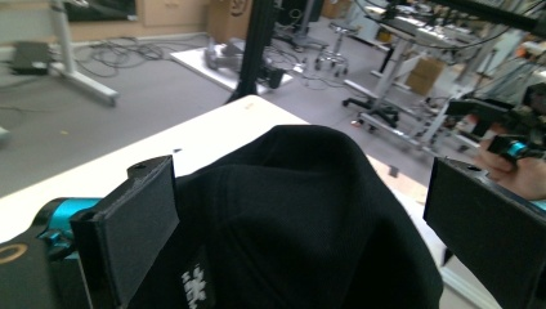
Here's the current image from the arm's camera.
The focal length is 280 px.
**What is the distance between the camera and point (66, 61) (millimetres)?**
About 1673 millimetres from the camera.

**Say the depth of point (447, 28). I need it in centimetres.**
The depth is 169.4 centimetres.

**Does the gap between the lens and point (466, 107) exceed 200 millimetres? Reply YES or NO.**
YES

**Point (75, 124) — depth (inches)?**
About 58.6 inches.

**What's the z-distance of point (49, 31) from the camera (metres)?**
1.565 metres, roughly.

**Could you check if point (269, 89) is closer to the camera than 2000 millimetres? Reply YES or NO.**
NO

